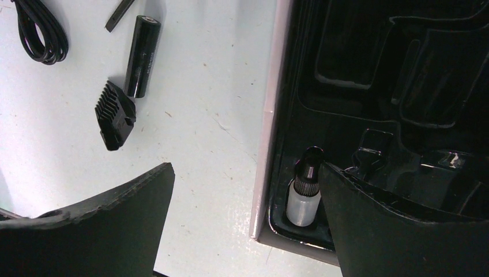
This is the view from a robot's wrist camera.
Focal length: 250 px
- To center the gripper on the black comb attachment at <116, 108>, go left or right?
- left
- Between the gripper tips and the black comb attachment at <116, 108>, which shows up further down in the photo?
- the gripper tips
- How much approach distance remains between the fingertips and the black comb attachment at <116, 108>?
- 9.1 cm
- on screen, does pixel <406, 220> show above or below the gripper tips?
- below
